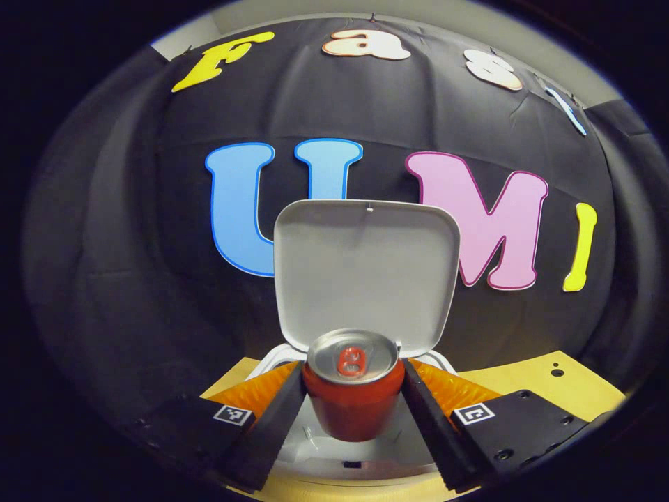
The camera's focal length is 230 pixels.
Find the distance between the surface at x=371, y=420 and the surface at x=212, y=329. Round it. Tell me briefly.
Straight-line distance, the surface at x=371, y=420 to the surface at x=212, y=329: 23 inches.
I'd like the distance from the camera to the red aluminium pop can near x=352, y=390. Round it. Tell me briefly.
In camera coordinates, the red aluminium pop can near x=352, y=390 has a depth of 4 inches.
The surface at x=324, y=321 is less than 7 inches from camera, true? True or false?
false
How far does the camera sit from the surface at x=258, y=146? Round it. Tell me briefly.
The surface at x=258, y=146 appears at a camera distance of 15 inches.
